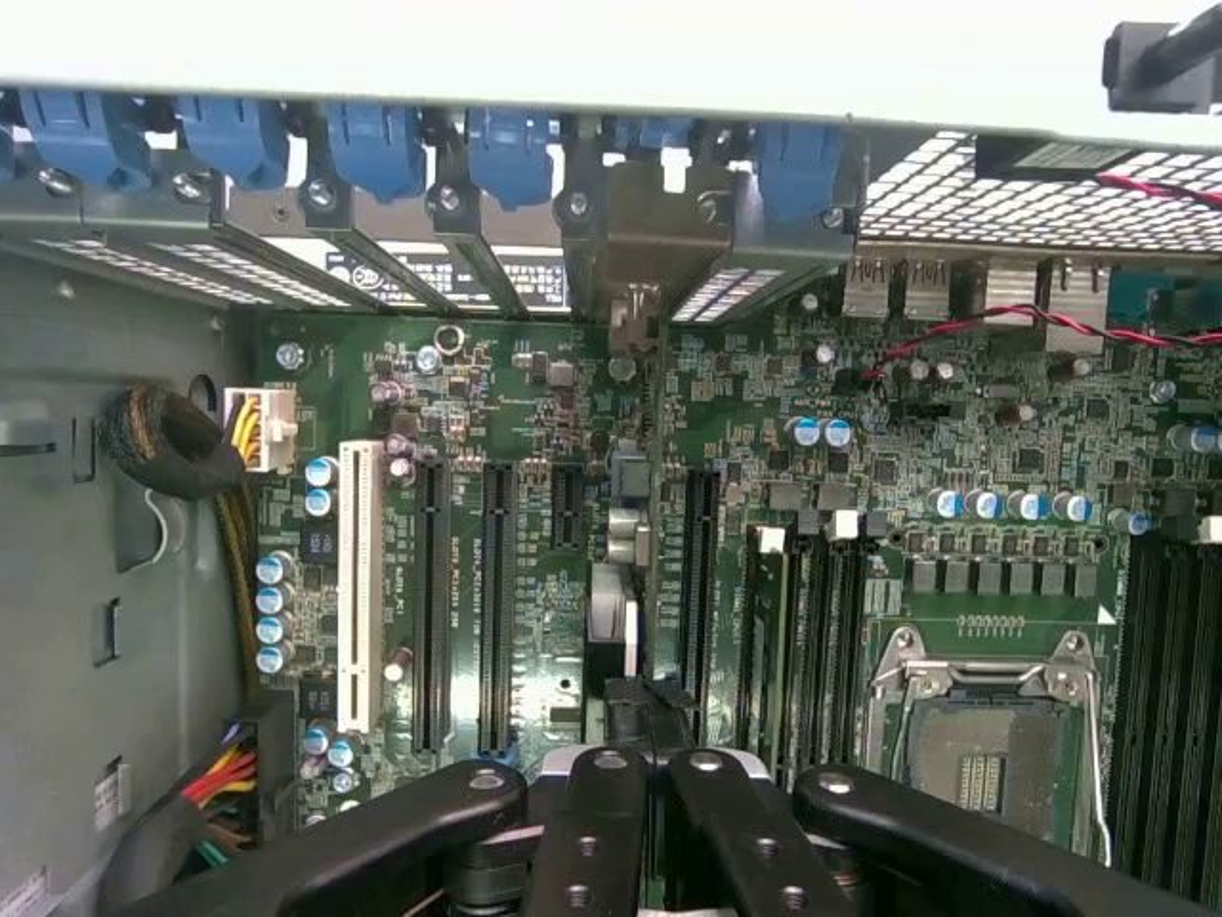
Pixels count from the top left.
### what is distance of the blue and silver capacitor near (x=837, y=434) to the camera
8.9 in

